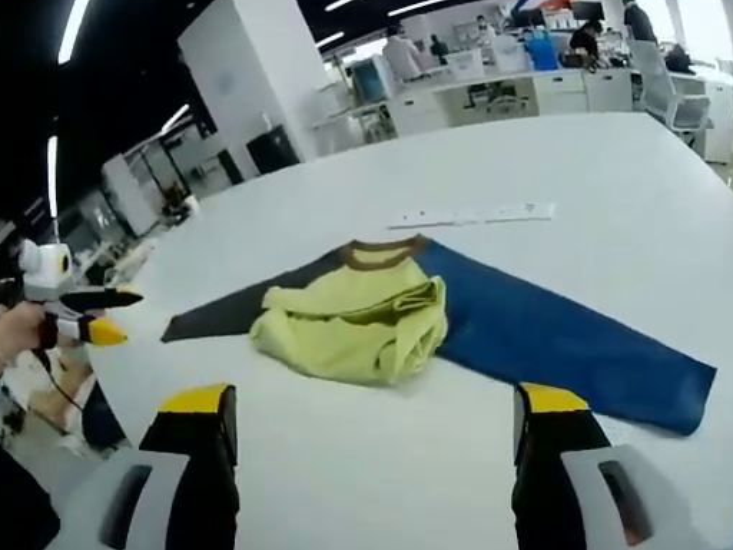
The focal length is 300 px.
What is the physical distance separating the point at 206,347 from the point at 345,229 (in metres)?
0.359

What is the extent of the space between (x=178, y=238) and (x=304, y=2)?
4.586 metres

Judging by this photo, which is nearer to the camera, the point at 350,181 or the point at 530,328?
the point at 530,328

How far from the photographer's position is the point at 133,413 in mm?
403

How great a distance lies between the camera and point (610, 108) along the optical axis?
4.497 ft

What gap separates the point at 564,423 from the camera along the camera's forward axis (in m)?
0.071

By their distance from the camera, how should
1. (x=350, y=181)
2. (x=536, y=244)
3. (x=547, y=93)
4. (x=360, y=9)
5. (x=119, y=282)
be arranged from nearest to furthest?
(x=536, y=244), (x=350, y=181), (x=119, y=282), (x=547, y=93), (x=360, y=9)

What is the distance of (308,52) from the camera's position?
2.629m

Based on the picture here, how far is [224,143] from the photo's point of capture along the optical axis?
3024 mm

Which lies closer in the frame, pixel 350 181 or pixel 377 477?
pixel 377 477

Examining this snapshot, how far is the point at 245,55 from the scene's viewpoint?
215.6 cm

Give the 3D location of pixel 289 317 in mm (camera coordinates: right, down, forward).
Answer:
(-114, 64, 442)

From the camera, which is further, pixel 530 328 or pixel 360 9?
pixel 360 9

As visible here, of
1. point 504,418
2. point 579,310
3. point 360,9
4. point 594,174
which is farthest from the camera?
point 360,9

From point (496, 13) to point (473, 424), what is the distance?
655.1cm

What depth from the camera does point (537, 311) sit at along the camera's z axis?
297mm

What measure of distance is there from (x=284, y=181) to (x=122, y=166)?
6063mm

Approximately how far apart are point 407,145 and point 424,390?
2.757 feet

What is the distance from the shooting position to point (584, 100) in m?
1.446

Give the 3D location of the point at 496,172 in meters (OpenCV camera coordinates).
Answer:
(0.274, -0.214, 0.574)

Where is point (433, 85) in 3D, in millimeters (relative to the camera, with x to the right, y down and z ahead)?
(527, -1504, 2033)

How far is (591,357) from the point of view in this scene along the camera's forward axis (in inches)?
8.92

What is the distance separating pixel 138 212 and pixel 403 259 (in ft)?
21.952
